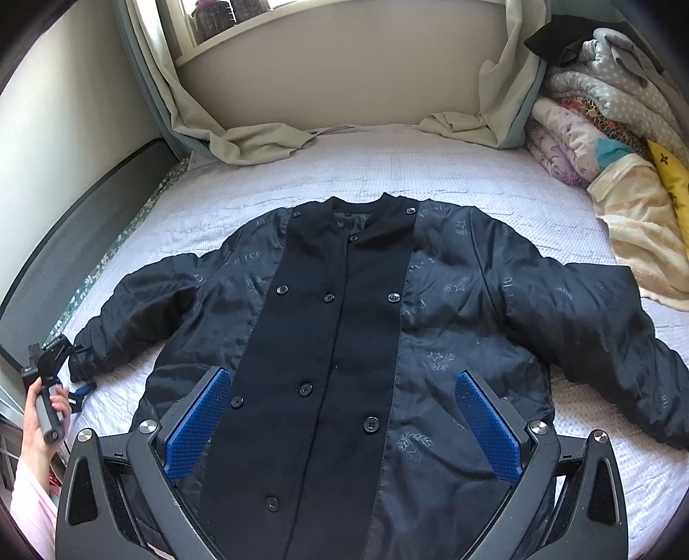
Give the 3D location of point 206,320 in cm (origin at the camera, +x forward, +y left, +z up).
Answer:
(33.1, 18.4, -3.5)

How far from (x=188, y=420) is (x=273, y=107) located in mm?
1034

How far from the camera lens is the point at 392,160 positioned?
592 millimetres

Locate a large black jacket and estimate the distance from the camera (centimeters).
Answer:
(345, 310), 31.9 centimeters

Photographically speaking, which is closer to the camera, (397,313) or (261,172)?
(397,313)

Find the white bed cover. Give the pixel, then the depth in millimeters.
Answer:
(387,163), 581 millimeters

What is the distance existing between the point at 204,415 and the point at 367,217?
0.408 meters

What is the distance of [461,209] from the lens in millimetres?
352

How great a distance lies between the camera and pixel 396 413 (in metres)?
0.219

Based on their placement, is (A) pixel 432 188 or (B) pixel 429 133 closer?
(A) pixel 432 188

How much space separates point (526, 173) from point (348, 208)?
0.441m

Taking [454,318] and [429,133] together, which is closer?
[454,318]

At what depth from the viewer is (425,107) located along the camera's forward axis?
700 mm

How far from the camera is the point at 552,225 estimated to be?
346 millimetres

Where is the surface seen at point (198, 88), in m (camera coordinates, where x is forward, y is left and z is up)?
(0.701, 0.569, 0.822)

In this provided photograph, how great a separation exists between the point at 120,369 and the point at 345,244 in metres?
0.453

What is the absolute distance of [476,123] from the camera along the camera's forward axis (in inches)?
24.60

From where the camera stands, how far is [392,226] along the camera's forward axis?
15.06 inches

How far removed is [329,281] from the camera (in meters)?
0.355
